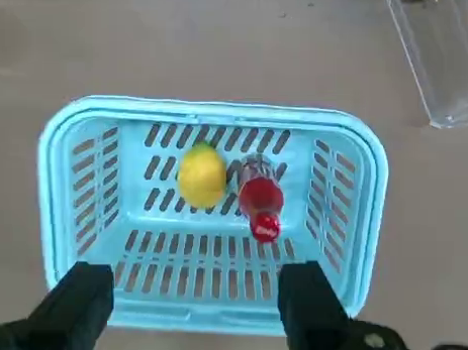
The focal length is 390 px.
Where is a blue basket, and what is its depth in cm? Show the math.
Position in the image: (363, 205)
Edges: (39, 207), (379, 227)
Size in pixels = sqrt((379 - 39)**2 + (227 - 207)**2) = 341 px
Physical size ~ 32.2 cm
Distance = focal length * physical size / size in pixels = 390 * 32.2 / 341 = 36.8 cm
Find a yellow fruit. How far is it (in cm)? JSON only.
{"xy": [202, 176], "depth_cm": 48.7}
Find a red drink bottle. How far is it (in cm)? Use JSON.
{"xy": [260, 197], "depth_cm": 40.1}
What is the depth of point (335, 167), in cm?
44.3
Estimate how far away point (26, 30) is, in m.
0.501
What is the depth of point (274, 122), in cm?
34.8
